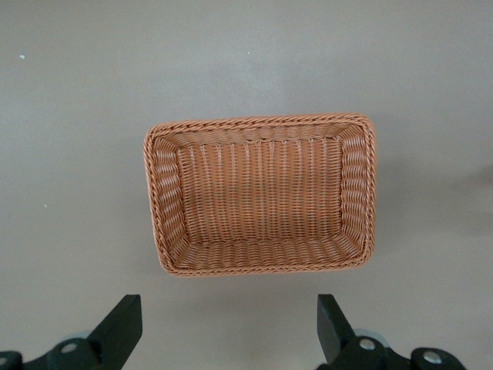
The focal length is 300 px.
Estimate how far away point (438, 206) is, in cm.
51.7
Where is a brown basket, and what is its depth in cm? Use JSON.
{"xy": [254, 194], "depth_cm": 50.9}
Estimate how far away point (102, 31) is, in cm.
46.2
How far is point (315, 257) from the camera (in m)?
0.485
